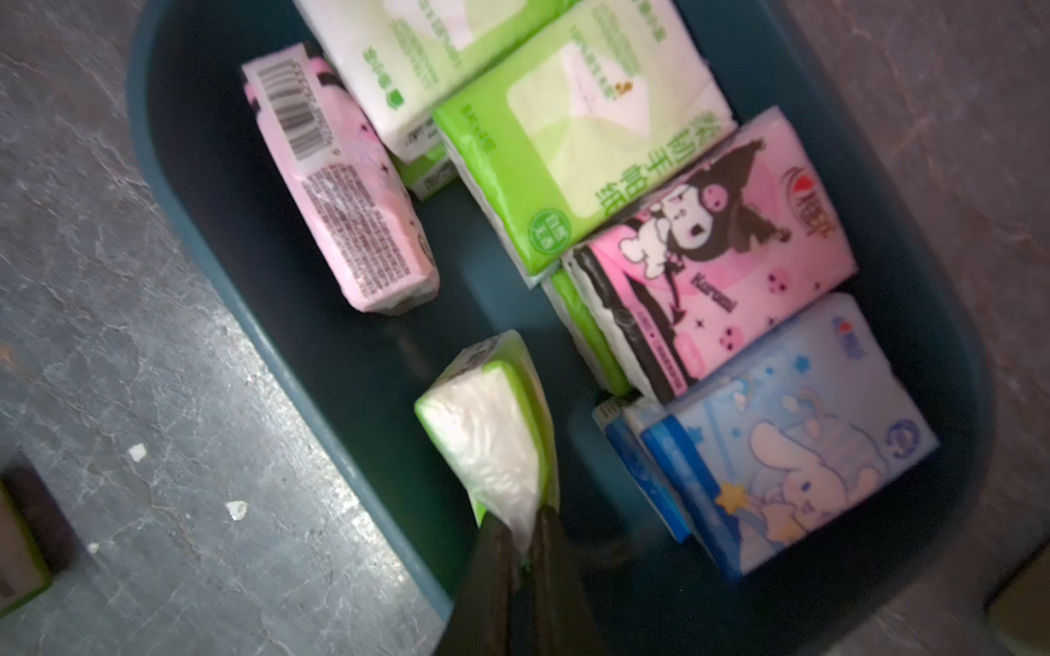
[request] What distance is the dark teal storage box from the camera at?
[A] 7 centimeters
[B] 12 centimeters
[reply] B
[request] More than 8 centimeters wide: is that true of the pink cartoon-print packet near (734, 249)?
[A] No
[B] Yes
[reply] A
